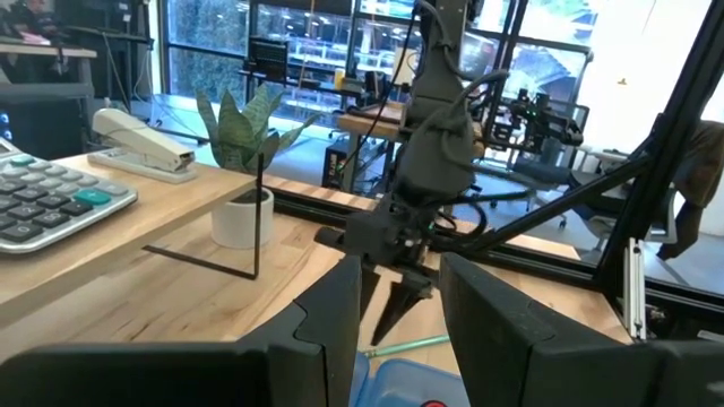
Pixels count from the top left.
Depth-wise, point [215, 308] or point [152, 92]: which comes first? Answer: Point [215, 308]
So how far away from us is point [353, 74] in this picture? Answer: 3.78 metres
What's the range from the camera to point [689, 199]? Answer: 2.15 metres
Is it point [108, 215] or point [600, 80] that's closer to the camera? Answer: Point [108, 215]
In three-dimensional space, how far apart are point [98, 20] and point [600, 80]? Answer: 4.63 metres
